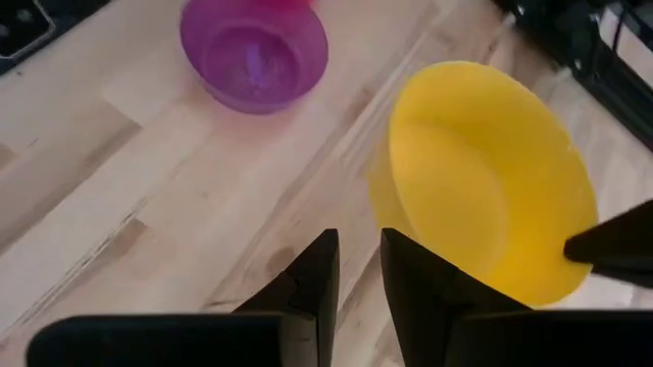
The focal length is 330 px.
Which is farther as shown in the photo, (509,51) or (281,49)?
(509,51)

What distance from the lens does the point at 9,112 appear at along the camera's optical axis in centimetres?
24.3

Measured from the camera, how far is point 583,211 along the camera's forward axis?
0.167 meters

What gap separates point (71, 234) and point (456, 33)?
0.451 m

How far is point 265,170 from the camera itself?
0.969 feet

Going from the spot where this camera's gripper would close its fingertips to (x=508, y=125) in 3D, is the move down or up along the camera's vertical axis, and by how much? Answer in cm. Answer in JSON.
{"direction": "up", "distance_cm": 5.3}

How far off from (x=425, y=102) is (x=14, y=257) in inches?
11.32

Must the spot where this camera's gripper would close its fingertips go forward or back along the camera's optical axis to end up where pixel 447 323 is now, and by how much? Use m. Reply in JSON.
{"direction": "back", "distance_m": 0.049}

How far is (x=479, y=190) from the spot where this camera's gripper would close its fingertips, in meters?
0.112

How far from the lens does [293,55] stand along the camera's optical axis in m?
0.327

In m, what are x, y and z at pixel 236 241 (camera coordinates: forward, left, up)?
(0.274, 0.080, -0.046)

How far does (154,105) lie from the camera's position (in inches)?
10.91

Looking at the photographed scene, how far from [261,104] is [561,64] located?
1.384 feet

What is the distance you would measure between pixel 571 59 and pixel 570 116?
7.6cm

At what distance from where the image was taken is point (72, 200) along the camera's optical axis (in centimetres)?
24.3

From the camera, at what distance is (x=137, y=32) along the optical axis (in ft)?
0.939

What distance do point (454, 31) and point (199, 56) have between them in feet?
1.018

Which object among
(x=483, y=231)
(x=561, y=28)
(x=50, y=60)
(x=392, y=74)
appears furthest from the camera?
(x=561, y=28)

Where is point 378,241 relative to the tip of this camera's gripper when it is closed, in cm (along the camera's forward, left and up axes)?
(20.6, -3.2, -3.5)

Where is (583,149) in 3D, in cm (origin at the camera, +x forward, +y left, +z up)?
(44.4, -33.8, 4.8)

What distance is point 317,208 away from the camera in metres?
0.303

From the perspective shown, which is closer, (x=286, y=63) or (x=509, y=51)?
(x=286, y=63)

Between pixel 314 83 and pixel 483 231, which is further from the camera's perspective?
pixel 314 83

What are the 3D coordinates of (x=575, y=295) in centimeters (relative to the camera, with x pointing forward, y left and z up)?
(38.0, -28.1, -12.7)

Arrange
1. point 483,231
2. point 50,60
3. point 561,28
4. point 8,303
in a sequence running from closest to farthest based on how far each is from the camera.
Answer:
1. point 483,231
2. point 8,303
3. point 50,60
4. point 561,28

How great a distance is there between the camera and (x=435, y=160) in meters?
0.189

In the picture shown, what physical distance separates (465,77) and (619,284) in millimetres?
411
